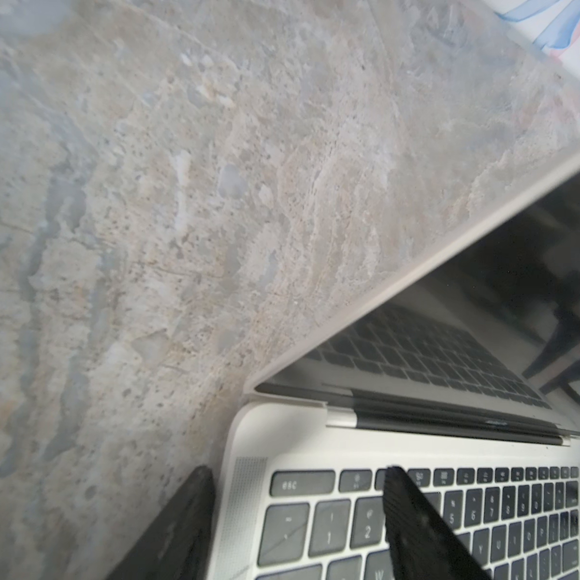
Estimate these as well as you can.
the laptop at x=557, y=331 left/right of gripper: right
